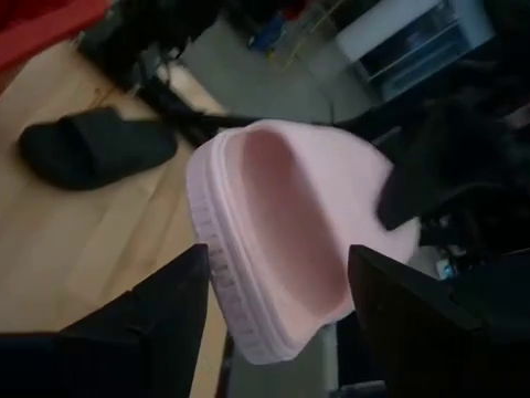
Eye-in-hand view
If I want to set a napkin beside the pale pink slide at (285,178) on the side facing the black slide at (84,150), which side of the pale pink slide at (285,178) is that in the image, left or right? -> left
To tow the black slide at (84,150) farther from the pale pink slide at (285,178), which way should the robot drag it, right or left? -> left
